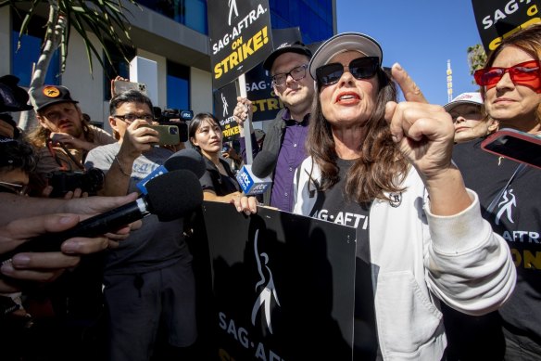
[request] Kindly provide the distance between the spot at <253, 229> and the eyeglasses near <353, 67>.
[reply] 43.3 centimeters.
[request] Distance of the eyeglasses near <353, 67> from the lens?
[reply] 78.2 centimeters.
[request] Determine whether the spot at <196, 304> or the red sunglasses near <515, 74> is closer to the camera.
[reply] The red sunglasses near <515, 74>.
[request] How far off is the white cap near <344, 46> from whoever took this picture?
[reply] 80.1 centimeters.
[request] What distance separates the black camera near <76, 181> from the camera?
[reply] 85.7 centimeters.
